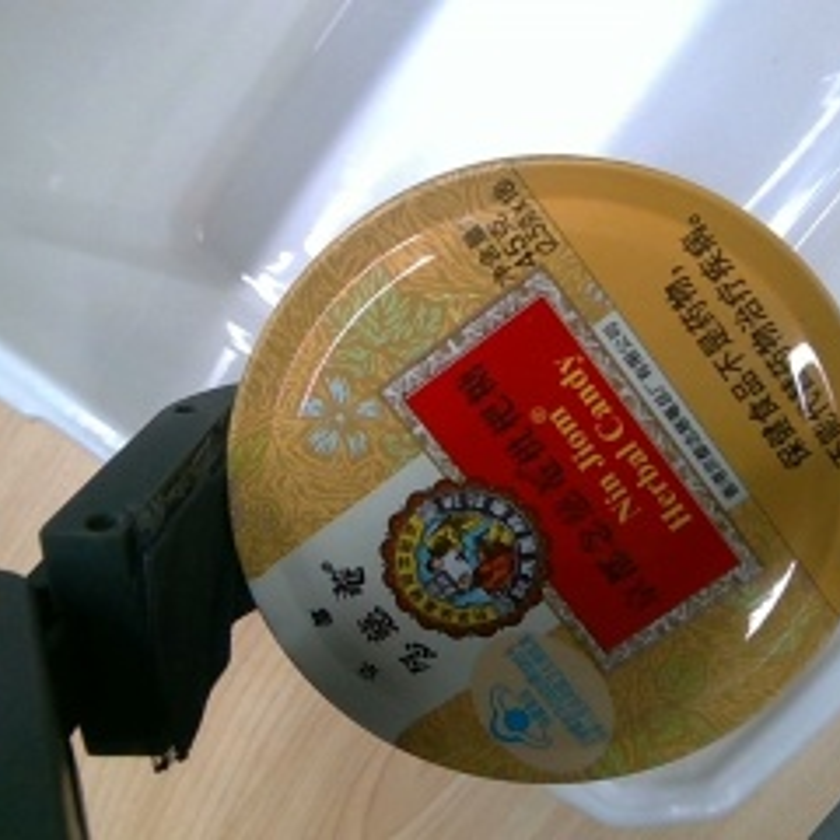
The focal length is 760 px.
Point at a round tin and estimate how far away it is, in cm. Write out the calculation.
Position in the image: (558, 428)
Edge pixels: (556, 159), (556, 778)
Size in pixels = 778 − 159 = 619 px
Physical size ≈ 6.0 cm
Depth = focal length × physical size / size in pixels = 760 × 6.0 / 619 = 7.4 cm
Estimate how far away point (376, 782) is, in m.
0.262
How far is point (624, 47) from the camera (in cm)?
22.1
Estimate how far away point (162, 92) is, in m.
0.213
